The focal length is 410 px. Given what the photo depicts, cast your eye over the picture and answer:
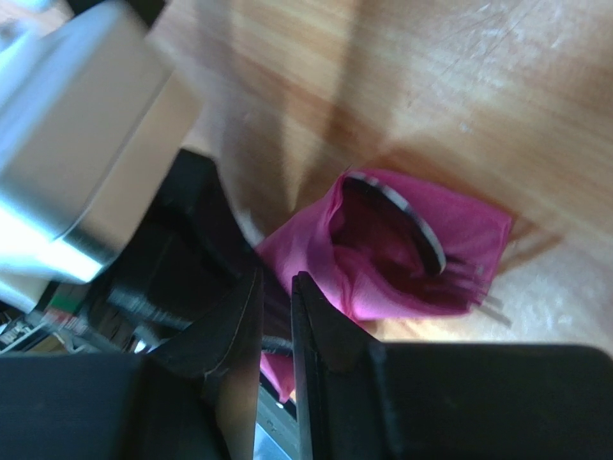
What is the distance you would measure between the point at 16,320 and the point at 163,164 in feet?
1.39

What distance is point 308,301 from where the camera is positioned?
0.11 meters

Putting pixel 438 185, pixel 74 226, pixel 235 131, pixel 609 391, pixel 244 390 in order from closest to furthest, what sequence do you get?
1. pixel 609 391
2. pixel 74 226
3. pixel 244 390
4. pixel 438 185
5. pixel 235 131

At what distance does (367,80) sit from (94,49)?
2.67 inches

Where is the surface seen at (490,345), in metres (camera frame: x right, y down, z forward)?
(0.015, 0.010, 0.035)

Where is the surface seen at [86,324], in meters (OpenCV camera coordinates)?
(-0.057, 0.025, 0.103)

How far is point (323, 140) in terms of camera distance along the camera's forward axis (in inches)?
5.20

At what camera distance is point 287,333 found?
0.562ft

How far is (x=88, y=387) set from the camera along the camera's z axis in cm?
3.1

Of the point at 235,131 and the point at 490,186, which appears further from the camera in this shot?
the point at 235,131

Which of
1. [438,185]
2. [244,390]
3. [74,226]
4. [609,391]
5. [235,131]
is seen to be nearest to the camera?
[609,391]

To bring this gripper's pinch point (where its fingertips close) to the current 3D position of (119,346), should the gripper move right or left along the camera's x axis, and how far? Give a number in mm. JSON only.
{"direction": "left", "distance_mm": 50}

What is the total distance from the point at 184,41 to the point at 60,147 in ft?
0.36

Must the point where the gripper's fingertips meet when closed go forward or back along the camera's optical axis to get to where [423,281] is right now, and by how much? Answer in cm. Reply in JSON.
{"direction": "back", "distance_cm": 2.0}

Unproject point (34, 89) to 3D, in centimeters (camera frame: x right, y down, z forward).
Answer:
(-4.1, -2.1, 5.9)

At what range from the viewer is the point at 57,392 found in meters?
0.03

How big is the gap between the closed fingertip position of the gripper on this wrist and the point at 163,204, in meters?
0.05

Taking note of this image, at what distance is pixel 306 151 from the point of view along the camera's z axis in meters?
0.14

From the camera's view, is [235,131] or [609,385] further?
[235,131]

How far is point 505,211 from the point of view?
103 millimetres

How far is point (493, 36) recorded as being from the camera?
8.2 cm

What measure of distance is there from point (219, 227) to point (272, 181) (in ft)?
0.12

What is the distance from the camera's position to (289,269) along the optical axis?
15.9cm

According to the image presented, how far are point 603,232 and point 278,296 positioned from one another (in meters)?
0.11

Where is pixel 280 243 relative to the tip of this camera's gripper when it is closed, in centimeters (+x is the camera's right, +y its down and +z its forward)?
(0.1, -1.1, 1.2)
